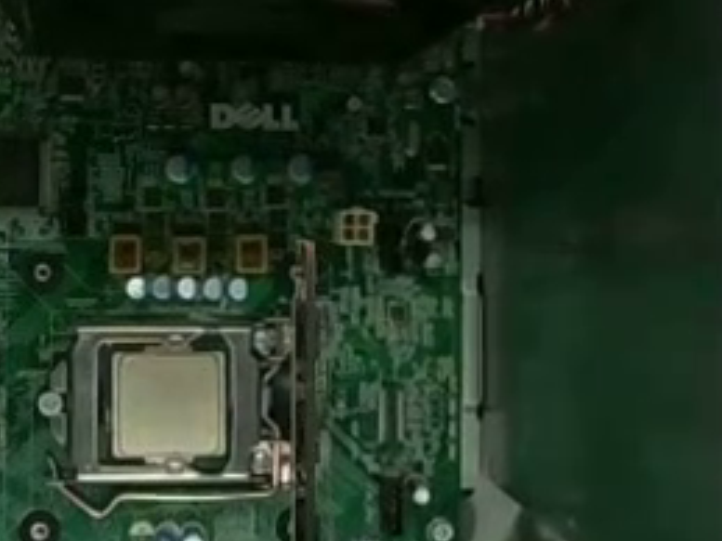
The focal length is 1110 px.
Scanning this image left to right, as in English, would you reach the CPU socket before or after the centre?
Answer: before
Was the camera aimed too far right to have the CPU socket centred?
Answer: yes
